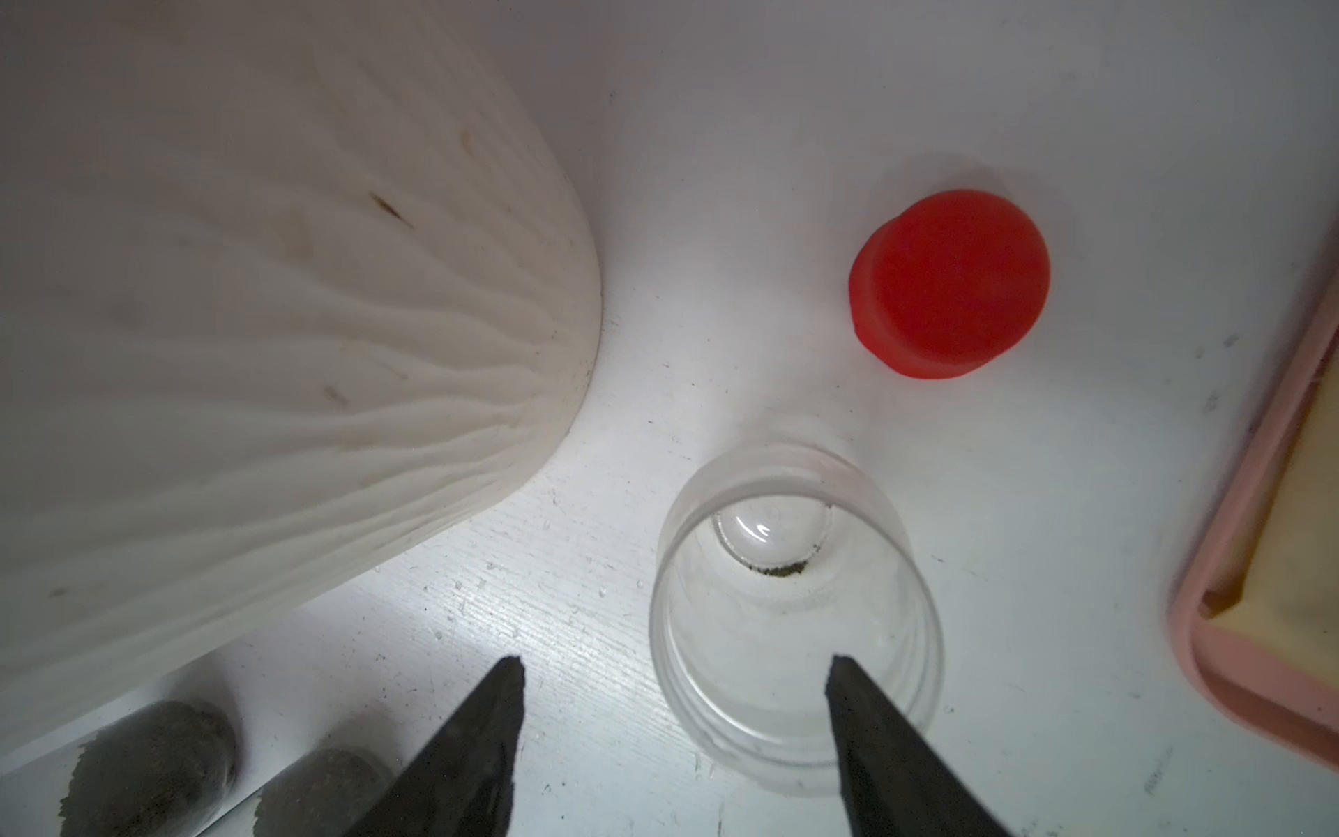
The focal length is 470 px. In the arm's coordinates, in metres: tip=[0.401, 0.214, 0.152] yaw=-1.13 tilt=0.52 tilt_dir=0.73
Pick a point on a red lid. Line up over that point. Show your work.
Red lid: at (950, 274)
Going straight down, the gripper lands at: (720, 536)
Error right in the image ≈ 0.091 m
Error up in the image ≈ 0.105 m
Image right, in the arm's axes = (cos(yaw), sin(yaw)) = (cos(-1.13), sin(-1.13)) = (0.427, -0.904)
Image up, in the arm's axes = (-sin(yaw), cos(yaw)) = (0.904, 0.427)
Move = error right * image right + error up * image up = 0.091 * (0.427, -0.904) + 0.105 * (0.904, 0.427) = (0.134, -0.037) m
New position = tip + move = (0.401, 0.214) + (0.134, -0.037) = (0.535, 0.177) m
Length of the move = sqrt(0.134^2 + (-0.037)^2) = 0.139 m
Lined up before moving (within 0.02 m)? 0.139 >= 0.02, so no
